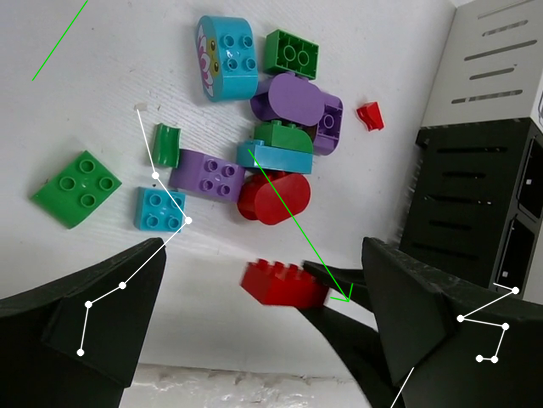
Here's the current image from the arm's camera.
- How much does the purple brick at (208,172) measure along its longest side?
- ~5.6 cm
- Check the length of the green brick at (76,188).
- ~4.6 cm
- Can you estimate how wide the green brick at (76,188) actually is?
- ~3.1 cm
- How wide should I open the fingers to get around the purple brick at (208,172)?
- ~3.3 cm
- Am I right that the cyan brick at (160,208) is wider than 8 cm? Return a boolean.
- False
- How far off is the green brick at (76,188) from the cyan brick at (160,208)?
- ~5.7 cm
